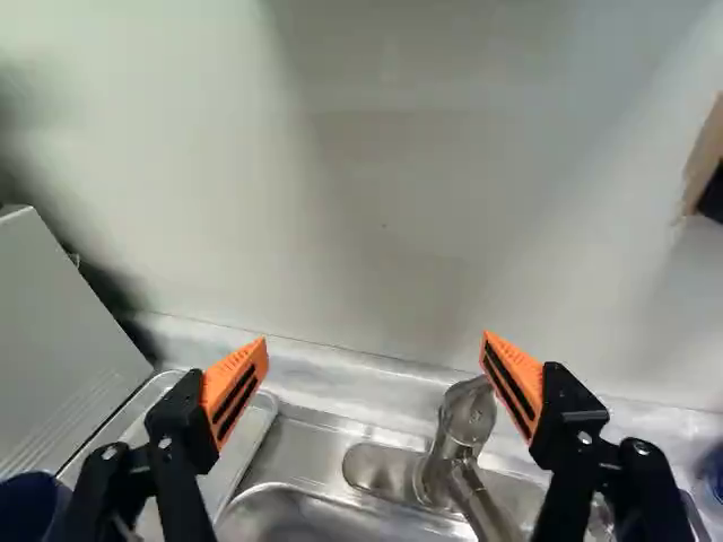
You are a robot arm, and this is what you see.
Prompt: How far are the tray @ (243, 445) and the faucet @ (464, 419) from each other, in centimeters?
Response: ~32.7 cm

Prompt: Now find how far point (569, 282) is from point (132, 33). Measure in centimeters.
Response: About 45.9 cm.

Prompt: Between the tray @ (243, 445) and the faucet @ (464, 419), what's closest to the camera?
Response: Pretty sure it's the faucet.

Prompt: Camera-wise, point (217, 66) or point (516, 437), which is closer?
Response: That would be point (217, 66).

